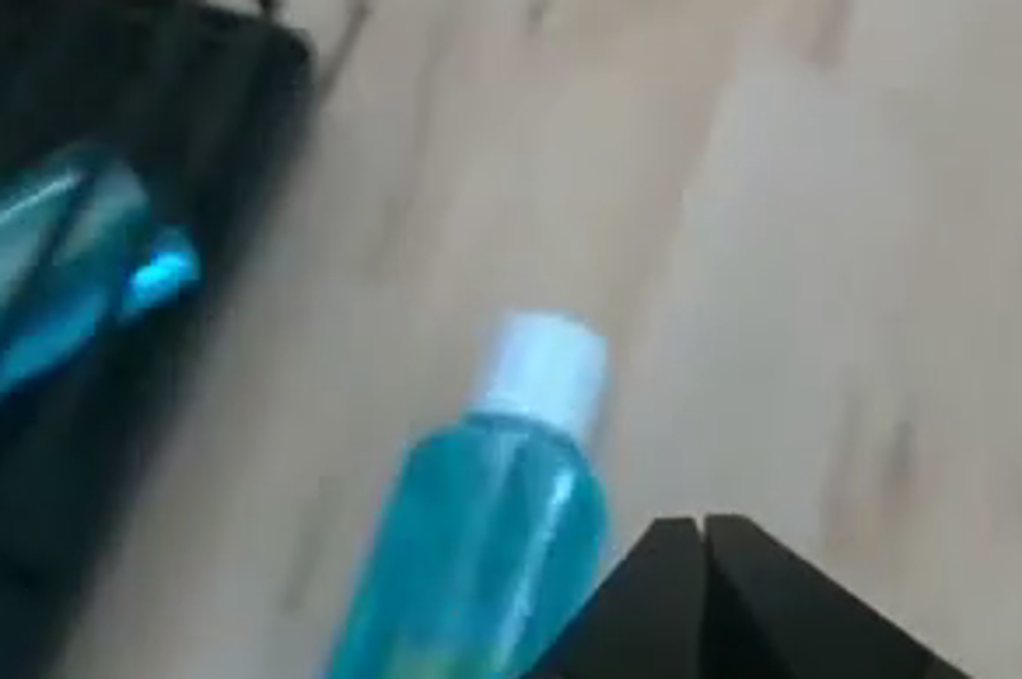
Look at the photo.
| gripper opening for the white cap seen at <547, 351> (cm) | 2.1 |
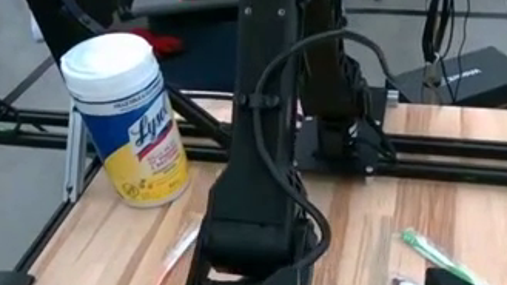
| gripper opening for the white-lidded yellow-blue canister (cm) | 10.1 |
